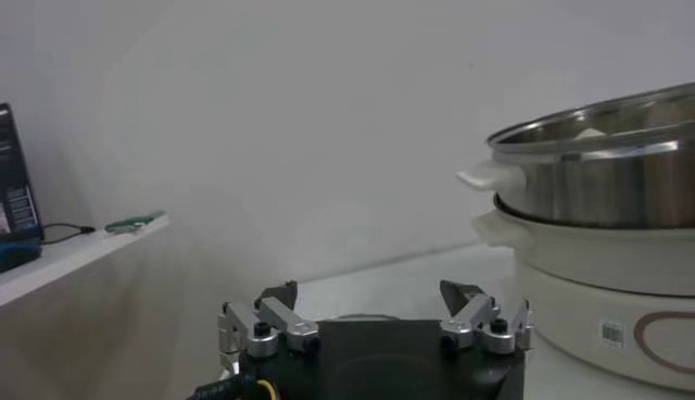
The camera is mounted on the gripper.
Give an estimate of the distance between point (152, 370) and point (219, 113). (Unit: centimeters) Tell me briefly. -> Taking depth into account, point (152, 370) and point (219, 113) are 59.5 cm apart.
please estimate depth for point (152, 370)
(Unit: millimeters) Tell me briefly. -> Measured from the camera, point (152, 370) is 798 mm away.
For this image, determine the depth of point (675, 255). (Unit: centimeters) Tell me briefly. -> Seen from the camera, point (675, 255) lies at a depth of 24.8 cm.
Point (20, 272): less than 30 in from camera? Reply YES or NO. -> YES
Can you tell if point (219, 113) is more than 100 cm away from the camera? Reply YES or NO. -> NO
